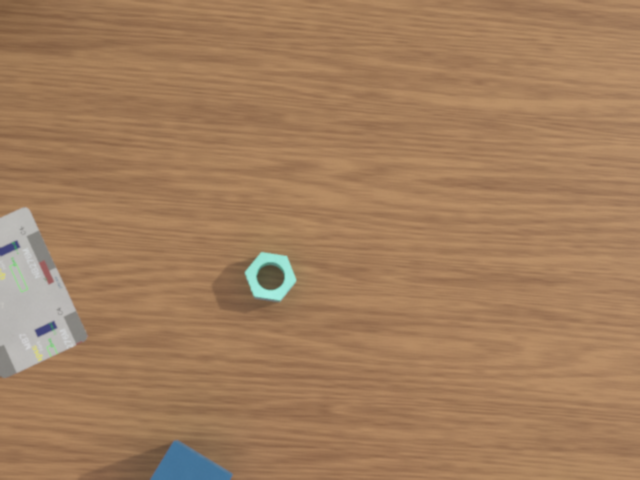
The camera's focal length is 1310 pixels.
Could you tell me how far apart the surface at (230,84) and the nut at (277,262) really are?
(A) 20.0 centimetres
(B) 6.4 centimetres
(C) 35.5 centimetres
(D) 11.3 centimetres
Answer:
(D)
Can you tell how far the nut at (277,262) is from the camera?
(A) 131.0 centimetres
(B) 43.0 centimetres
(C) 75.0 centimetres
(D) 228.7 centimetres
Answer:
(C)
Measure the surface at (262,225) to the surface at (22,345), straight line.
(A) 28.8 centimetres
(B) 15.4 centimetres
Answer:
(B)
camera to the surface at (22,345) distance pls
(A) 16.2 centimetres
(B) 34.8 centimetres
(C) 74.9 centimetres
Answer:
(C)
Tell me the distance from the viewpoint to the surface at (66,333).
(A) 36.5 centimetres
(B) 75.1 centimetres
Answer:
(B)
